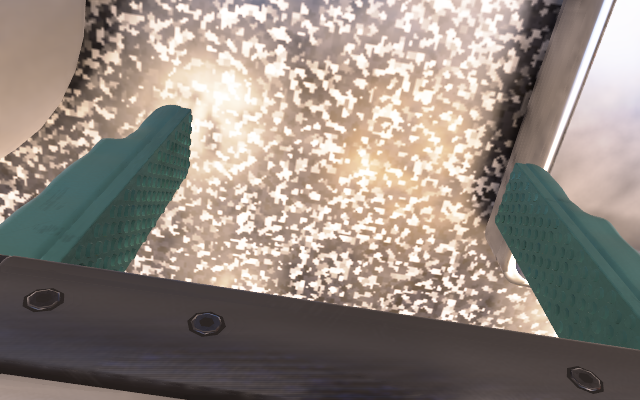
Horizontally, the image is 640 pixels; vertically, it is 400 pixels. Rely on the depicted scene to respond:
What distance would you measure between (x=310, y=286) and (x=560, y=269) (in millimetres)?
271

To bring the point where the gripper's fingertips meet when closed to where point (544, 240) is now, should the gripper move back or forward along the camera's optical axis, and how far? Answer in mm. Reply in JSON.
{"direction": "back", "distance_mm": 33}

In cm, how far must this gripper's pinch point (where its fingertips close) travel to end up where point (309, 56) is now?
15.9

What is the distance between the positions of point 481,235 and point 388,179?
0.261ft

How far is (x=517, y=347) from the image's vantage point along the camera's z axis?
0.244ft

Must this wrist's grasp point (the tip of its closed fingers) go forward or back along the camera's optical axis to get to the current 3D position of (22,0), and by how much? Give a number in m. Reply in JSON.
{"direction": "forward", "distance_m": 0.037}

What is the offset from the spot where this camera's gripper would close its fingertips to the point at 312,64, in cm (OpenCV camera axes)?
(-1.5, -7.2, 14.1)

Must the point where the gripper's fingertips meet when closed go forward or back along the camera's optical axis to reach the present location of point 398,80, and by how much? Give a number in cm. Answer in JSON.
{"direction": "forward", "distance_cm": 14.4}

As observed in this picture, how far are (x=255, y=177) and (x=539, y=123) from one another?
18.0 cm

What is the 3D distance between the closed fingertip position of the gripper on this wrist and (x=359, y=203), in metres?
0.18

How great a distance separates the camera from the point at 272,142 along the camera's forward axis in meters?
0.35

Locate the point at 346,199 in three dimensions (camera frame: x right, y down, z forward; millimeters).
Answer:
(18, 0, 365)

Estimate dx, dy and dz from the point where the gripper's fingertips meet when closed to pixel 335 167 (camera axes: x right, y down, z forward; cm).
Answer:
(0.0, -1.0, 17.0)

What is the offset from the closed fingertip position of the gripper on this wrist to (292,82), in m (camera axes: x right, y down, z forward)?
(-0.027, -0.062, 0.146)

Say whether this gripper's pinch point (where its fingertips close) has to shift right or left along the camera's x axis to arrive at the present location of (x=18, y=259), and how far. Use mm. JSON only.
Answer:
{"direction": "left", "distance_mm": 52}

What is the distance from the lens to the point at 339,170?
1.168 ft

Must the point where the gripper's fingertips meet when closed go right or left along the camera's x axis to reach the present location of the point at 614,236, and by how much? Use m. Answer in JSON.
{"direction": "right", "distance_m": 0.067}

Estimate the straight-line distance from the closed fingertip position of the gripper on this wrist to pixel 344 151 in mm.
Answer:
166

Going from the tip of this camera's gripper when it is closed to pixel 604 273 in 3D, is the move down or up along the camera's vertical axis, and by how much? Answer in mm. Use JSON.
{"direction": "down", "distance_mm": 28}

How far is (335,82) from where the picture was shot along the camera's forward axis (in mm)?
330
